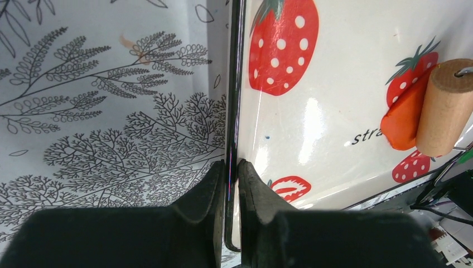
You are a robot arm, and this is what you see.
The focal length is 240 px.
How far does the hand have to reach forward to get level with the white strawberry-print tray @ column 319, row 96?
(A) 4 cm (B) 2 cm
A
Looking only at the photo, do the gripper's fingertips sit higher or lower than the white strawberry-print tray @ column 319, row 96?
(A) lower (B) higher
A
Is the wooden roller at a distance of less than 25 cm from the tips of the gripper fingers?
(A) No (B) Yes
B
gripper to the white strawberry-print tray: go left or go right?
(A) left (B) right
B
